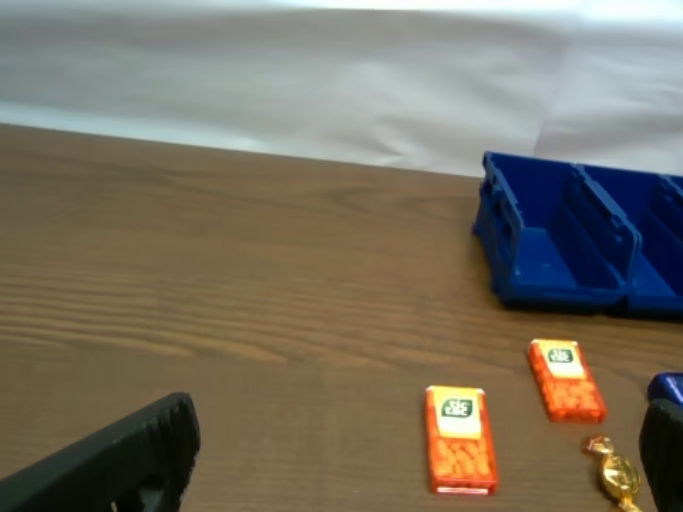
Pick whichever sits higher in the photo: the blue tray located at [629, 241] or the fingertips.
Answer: the blue tray located at [629, 241]
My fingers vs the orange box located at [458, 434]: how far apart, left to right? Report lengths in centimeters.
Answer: 2.0 to the right
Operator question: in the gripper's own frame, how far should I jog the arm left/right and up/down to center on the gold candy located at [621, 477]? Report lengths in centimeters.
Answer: 11.3 to the right / 15.4 down
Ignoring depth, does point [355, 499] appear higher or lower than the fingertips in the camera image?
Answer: lower
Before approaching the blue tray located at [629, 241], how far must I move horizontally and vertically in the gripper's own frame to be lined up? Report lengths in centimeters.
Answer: 15.8 to the right / 7.8 down
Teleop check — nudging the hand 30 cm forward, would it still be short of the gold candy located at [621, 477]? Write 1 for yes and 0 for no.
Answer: 0
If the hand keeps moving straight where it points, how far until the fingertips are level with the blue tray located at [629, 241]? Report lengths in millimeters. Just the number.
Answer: 274
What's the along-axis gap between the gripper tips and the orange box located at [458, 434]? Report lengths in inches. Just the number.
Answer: 4.9
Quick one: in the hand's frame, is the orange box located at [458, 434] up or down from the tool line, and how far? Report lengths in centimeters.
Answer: 13.8 down
